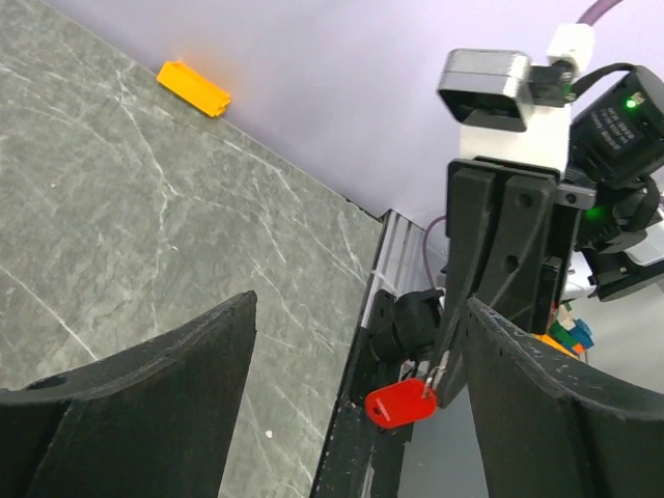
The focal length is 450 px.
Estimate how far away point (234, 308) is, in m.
0.127
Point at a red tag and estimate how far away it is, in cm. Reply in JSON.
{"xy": [403, 404], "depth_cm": 23.9}
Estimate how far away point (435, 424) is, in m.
0.681
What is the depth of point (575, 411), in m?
0.064
